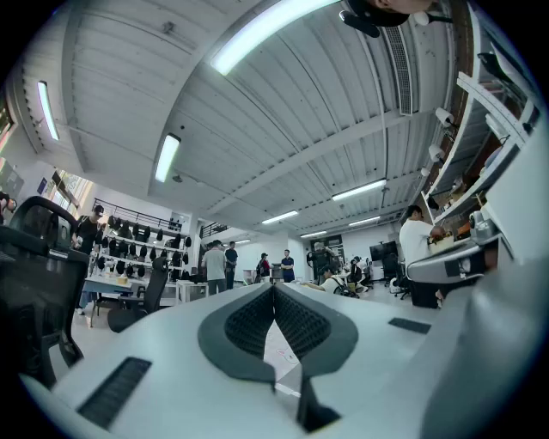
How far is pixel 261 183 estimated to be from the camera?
2.59 metres

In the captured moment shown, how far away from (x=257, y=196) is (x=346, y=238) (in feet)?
13.34

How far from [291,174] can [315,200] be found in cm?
143.1

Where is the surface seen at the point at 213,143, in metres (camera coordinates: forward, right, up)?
(1.786, -0.967, 1.222)

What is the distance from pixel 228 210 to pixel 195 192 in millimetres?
1246

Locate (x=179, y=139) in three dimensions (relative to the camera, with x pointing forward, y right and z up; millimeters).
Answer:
(1306, -1220, 1041)

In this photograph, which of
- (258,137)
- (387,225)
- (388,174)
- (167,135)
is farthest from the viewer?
(387,225)

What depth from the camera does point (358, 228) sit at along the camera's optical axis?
16.197ft

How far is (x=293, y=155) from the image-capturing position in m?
2.14

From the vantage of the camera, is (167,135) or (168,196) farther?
(168,196)

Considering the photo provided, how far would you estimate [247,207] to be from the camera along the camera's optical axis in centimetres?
395.2

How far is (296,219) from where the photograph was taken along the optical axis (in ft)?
15.96

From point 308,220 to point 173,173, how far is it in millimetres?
4577

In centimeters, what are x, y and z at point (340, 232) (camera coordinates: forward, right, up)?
(508.7, 275.9, -53.7)

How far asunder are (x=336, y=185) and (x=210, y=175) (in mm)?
2967

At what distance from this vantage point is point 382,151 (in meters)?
1.91

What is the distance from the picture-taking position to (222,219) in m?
4.39

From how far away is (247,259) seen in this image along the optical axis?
215.31 inches

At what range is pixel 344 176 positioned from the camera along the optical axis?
269.7 cm

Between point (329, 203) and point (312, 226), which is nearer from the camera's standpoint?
point (329, 203)

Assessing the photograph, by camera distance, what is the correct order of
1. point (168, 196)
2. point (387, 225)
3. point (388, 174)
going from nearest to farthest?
point (388, 174), point (168, 196), point (387, 225)

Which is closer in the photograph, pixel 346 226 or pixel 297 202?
pixel 297 202

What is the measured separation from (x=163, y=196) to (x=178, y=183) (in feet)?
3.03
